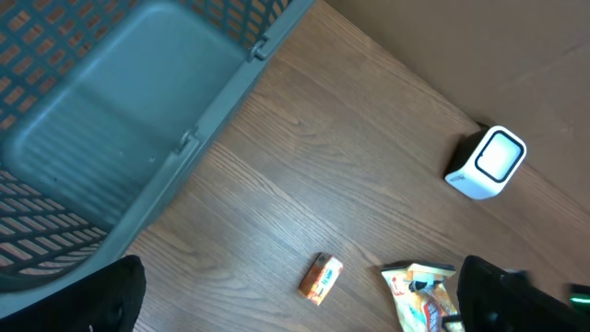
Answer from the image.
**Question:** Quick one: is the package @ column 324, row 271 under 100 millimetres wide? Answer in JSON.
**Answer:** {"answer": true}

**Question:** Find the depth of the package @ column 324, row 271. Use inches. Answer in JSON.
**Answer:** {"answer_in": 18.9}

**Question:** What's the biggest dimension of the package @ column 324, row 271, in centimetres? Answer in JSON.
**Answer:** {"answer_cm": 7.4}

